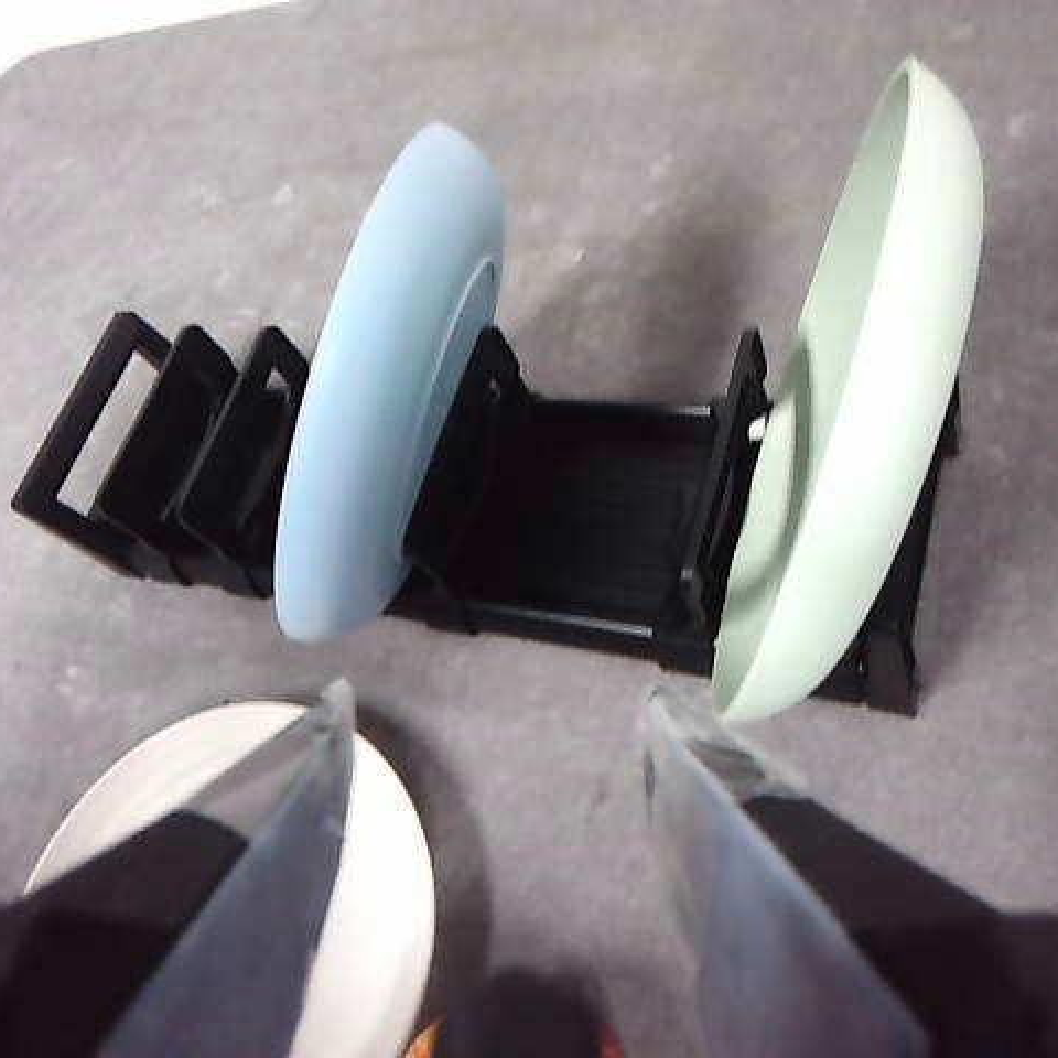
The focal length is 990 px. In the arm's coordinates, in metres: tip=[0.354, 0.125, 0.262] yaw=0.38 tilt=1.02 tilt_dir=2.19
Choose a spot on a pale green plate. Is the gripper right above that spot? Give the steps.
Pale green plate: at (869, 375)
Where the gripper would land: (762, 1011)
Gap right in the picture ≈ 0.062 m
Gap up in the picture ≈ 0.090 m
Picture right, in the arm's axes = (cos(yaw), sin(yaw)) = (cos(0.38), sin(0.38)) = (0.929, 0.371)
Picture up, in the arm's axes = (-sin(yaw), cos(yaw)) = (-0.371, 0.929)
Move = gap right × picture right + gap up × picture up = 0.062 × (0.929, 0.371) + 0.090 × (-0.371, 0.929) = (0.024, 0.107) m
New position = tip + move = (0.354, 0.125) + (0.024, 0.107) = (0.378, 0.232) m
Length of the move = √(0.024² + 0.107²) = 0.110 m
Lined up (within 0.02 m)? 0.110 ≥ 0.02, so no
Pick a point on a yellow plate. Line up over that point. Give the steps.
Yellow plate: at (384, 884)
Where the gripper would land: (762, 1011)
Gap right in the picture ≈ -0.133 m
Gap up in the picture ≈ 0.048 m
Picture right, in the arm's axes = (cos(yaw), sin(yaw)) = (cos(0.38), sin(0.38)) = (0.929, 0.371)
Picture up, in the arm's axes = (-sin(yaw), cos(yaw)) = (-0.371, 0.929)
Move = gap right × picture right + gap up × picture up = -0.133 × (0.929, 0.371) + 0.048 × (-0.371, 0.929) = (-0.141, -0.005) m
New position = tip + move = (0.354, 0.125) + (-0.141, -0.005) = (0.213, 0.120) m
Length of the move = √((-0.141)² + (-0.005)²) = 0.141 m
Lined up before moving (within 0.02 m)? 0.141 ≥ 0.02, so no
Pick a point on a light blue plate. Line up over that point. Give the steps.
Light blue plate: at (384, 375)
Where the gripper would land: (762, 1011)
Gap right in the picture ≈ -0.063 m
Gap up in the picture ≈ 0.146 m
Picture right, in the arm's axes = (cos(yaw), sin(yaw)) = (cos(0.38), sin(0.38)) = (0.929, 0.371)
Picture up, in the arm's axes = (-sin(yaw), cos(yaw)) = (-0.371, 0.929)
Move = gap right × picture right + gap up × picture up = -0.063 × (0.929, 0.371) + 0.146 × (-0.371, 0.929) = (-0.113, 0.112) m
New position = tip + move = (0.354, 0.125) + (-0.113, 0.112) = (0.241, 0.237) m
Length of the move = √((-0.113)² + 0.112²) = 0.159 m
Lined up before moving (within 0.02 m)? 0.159 ≥ 0.02, so no
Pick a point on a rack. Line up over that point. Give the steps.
Rack: at (571, 519)
Where the gripper would land: (762, 1011)
Gap right in the picture ≈ -0.051 m
Gap up in the picture ≈ 0.195 m
Picture right, in the arm's axes = (cos(yaw), sin(yaw)) = (cos(0.38), sin(0.38)) = (0.929, 0.371)
Picture up, in the arm's axes = (-sin(yaw), cos(yaw)) = (-0.371, 0.929)
Move = gap right × picture right + gap up × picture up = -0.051 × (0.929, 0.371) + 0.195 × (-0.371, 0.929) = (-0.120, 0.162) m
New position = tip + move = (0.354, 0.125) + (-0.120, 0.162) = (0.234, 0.287) m
Length of the move = √((-0.120)² + 0.162²) = 0.202 m
Lined up before moving (within 0.02 m)? 0.202 ≥ 0.02, so no
